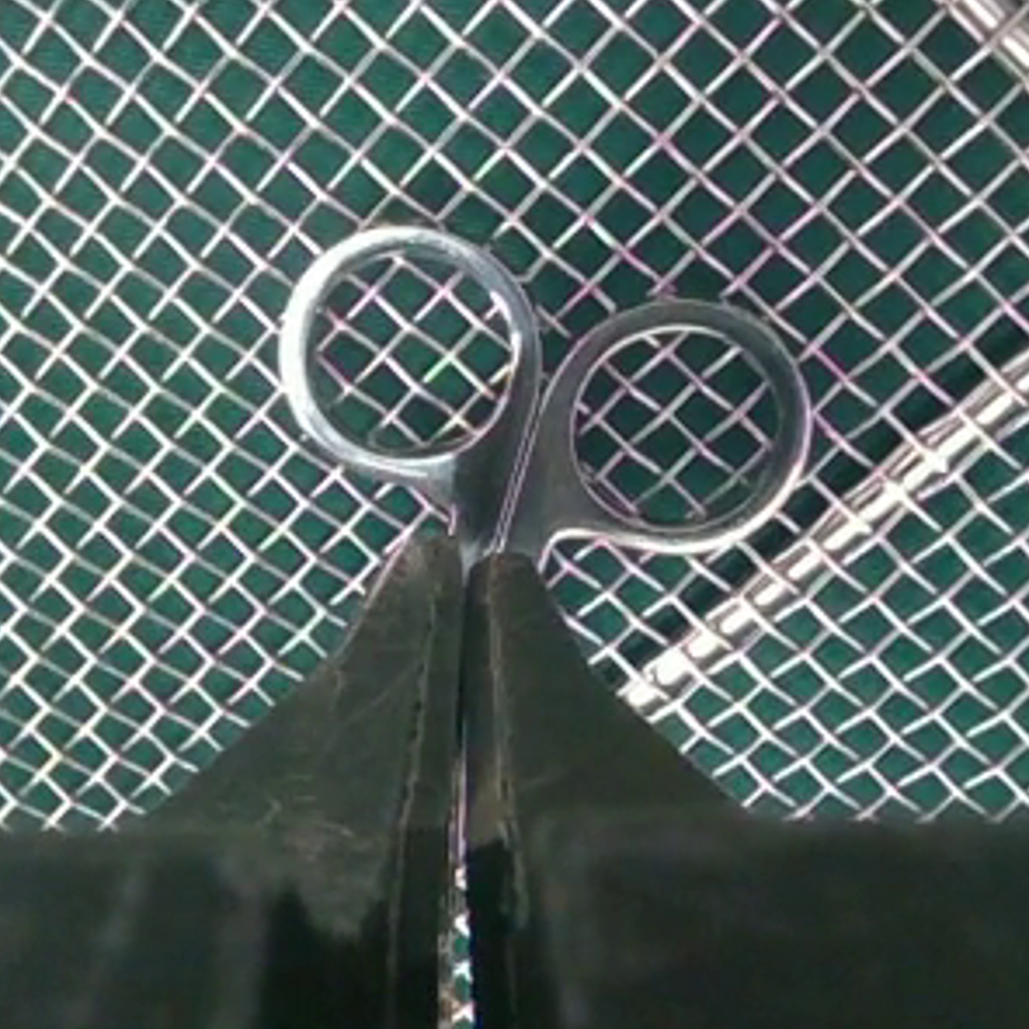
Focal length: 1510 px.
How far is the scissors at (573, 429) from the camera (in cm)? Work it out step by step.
Physical size ≈ 5.3 cm
Opposite edges: (278, 351), (792, 487)
Size in pixels = √((792 - 278)² + (487 - 351)²) = 532 px
Distance from the camera = focal length · physical size / size in pixels = 1510 · 5.3 / 532 = 15.0 cm
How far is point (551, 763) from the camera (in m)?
0.09
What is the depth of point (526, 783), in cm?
8.5
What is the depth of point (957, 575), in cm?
15.8
